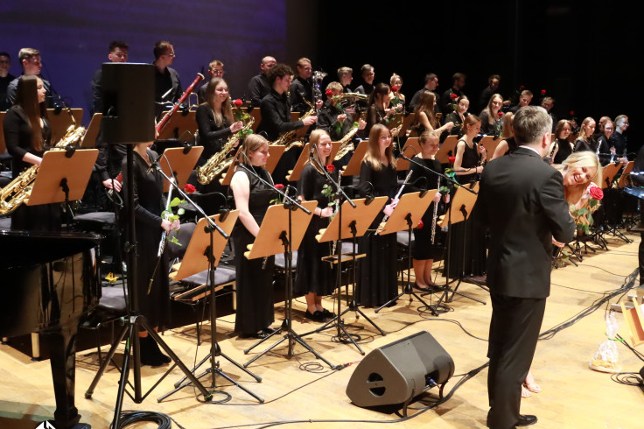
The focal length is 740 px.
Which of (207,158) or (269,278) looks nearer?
(269,278)

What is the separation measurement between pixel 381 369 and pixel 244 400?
99 cm

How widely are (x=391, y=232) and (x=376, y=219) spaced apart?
484 millimetres

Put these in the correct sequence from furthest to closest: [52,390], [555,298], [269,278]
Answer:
[555,298]
[269,278]
[52,390]

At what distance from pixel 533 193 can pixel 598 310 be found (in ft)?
12.2

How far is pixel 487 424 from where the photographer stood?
427cm

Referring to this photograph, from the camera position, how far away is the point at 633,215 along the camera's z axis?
466 inches

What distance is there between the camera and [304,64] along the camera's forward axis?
10287 millimetres

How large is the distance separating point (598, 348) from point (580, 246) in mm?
4468

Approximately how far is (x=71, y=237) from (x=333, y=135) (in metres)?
5.64

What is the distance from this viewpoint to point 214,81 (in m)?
8.19

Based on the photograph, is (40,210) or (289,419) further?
(40,210)

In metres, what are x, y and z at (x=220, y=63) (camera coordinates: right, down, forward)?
(-1.39, -2.07, 10.11)

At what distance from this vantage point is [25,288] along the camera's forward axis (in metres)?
3.89

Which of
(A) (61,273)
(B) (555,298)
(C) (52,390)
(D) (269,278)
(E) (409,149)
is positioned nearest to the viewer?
(A) (61,273)

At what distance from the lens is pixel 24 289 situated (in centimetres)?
389

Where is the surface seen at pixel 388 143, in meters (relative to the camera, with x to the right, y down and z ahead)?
(0.64, -0.69, 7.10)

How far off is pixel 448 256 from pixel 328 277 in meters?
1.26

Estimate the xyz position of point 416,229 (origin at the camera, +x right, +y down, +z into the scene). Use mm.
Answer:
(938, 152, 7299)

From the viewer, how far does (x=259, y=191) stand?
21.2 ft

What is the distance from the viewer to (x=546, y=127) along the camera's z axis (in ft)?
13.2

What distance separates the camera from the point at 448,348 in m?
5.96

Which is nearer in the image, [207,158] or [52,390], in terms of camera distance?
[52,390]
